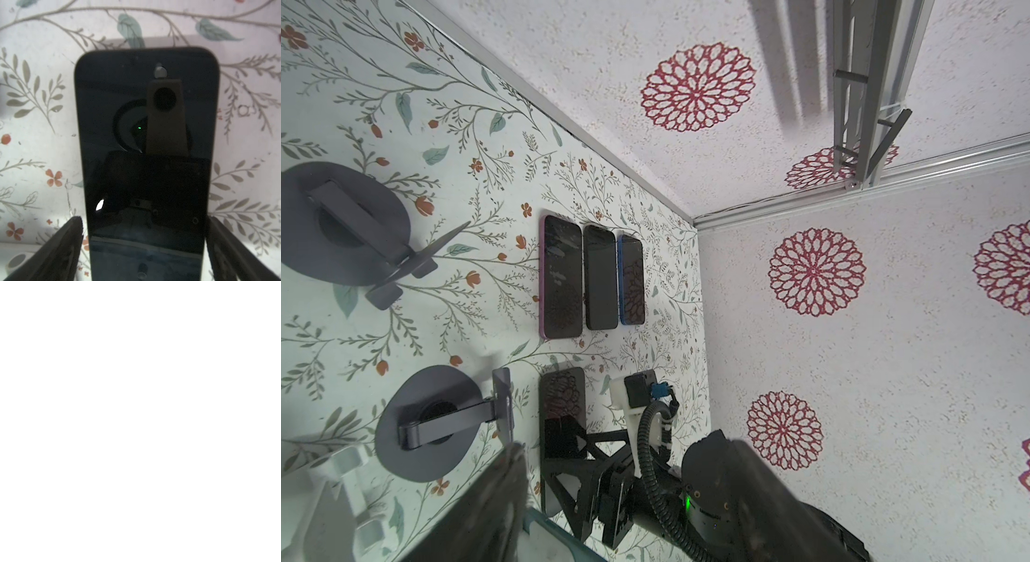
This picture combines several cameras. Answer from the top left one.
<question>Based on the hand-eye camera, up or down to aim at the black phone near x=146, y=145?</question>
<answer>up</answer>
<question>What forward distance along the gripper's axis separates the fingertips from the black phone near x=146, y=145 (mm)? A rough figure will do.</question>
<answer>10</answer>
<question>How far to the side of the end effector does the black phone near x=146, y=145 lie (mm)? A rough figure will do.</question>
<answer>2 to the right</answer>
